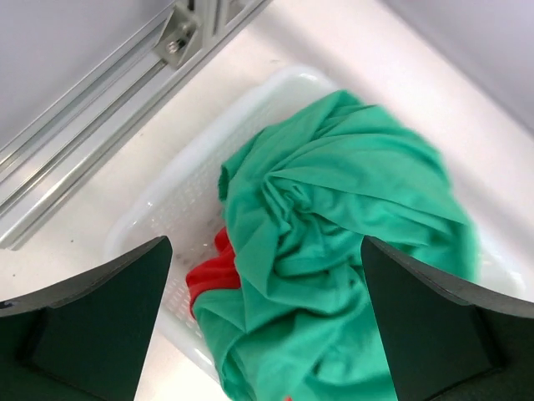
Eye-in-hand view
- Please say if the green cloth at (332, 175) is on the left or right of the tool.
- Right.
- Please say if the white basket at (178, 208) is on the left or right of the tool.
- Left.
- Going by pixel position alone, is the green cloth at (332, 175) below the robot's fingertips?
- No.
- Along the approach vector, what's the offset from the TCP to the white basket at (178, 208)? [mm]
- Roughly 110 mm.
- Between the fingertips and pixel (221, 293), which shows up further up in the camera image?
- The fingertips.
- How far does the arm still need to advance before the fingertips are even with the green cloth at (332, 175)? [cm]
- Roughly 7.4 cm.
